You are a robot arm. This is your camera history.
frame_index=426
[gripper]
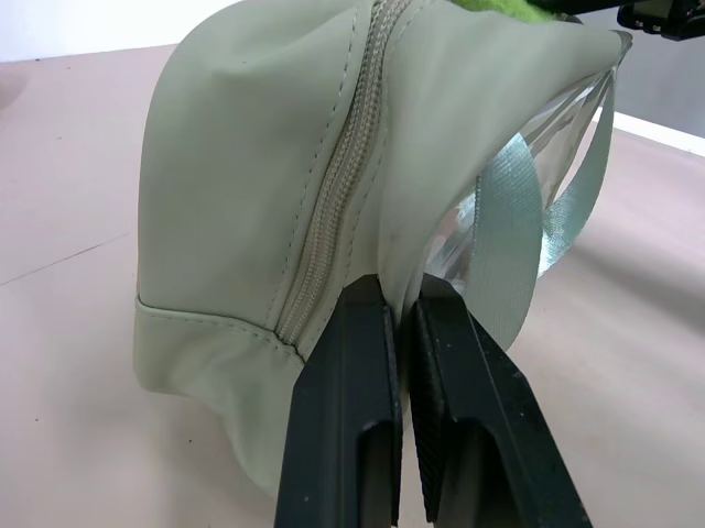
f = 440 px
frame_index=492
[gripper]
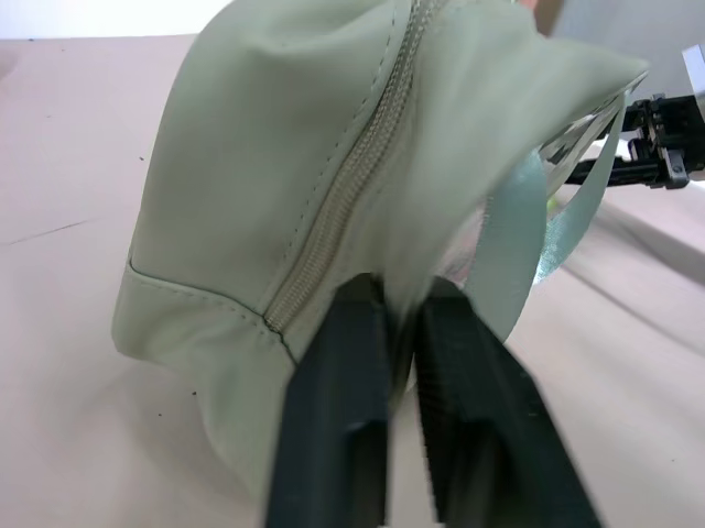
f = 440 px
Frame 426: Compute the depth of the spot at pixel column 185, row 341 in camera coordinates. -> approx. 13.9 cm
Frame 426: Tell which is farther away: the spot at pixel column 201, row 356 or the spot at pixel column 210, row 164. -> the spot at pixel column 201, row 356
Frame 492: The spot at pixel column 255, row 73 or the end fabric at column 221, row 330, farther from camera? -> the end fabric at column 221, row 330
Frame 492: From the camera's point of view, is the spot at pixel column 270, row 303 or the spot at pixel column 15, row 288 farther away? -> the spot at pixel column 15, row 288
